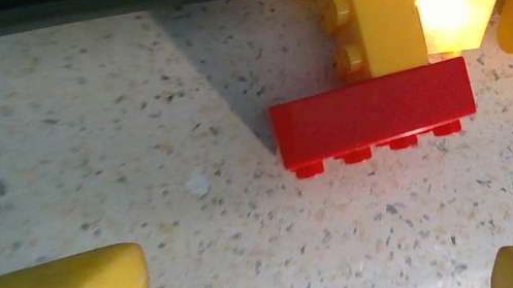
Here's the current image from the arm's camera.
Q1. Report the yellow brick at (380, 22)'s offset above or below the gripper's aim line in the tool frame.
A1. The gripper should go 4.4 cm up.

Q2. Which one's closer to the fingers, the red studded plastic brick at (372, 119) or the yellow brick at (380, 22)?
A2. The red studded plastic brick is nearest.

